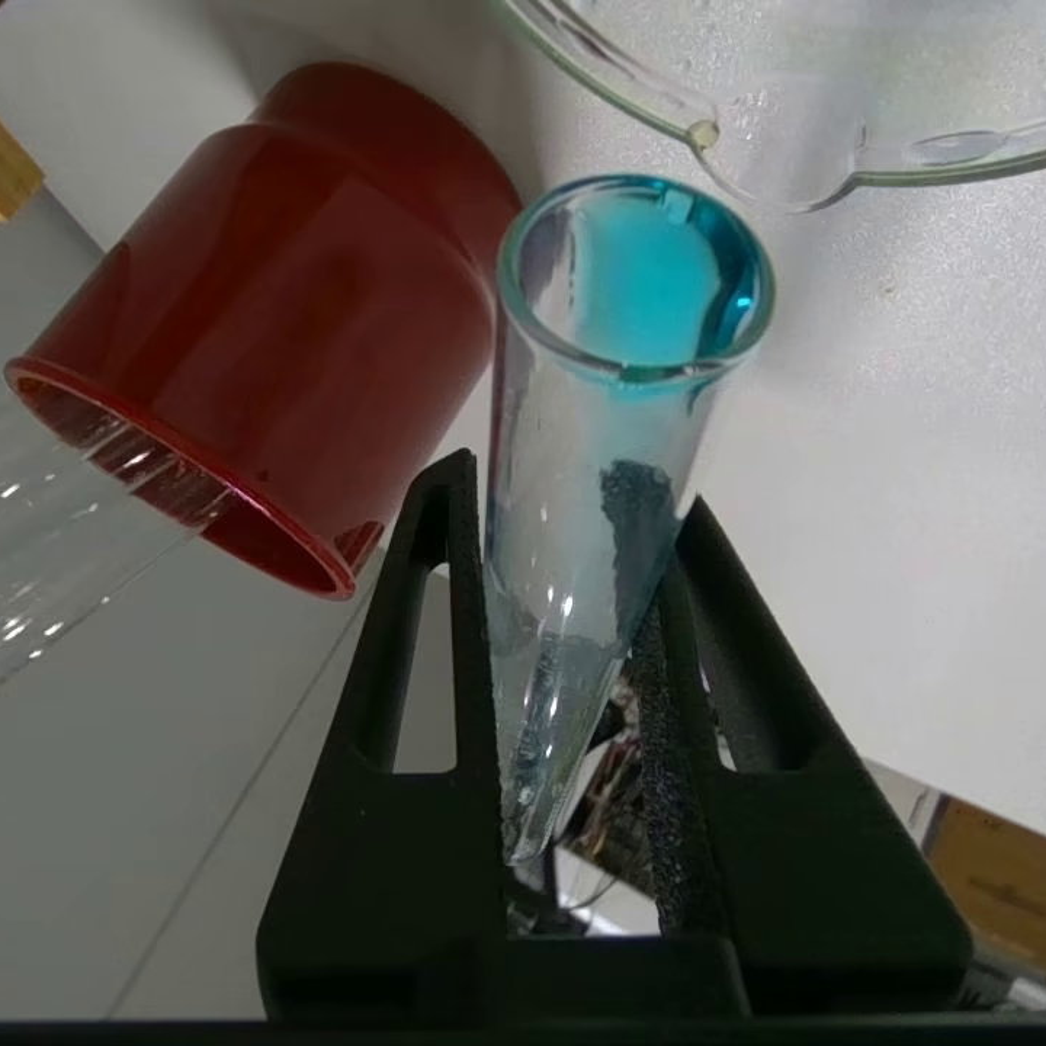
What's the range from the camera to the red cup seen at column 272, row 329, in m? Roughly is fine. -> Estimated at 0.17 m.
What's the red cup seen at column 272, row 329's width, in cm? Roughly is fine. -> 7 cm
